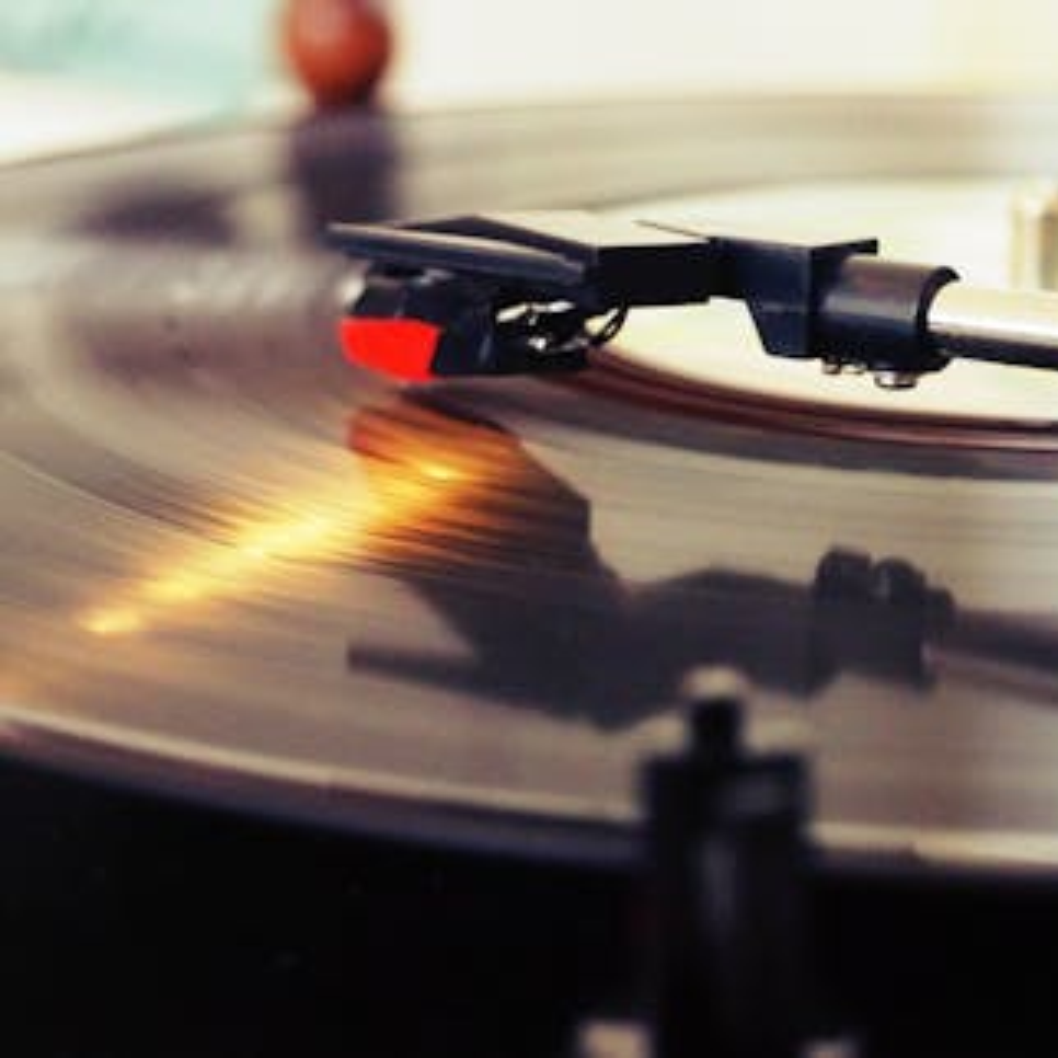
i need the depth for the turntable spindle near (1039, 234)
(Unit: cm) Estimated at 43.7 cm.
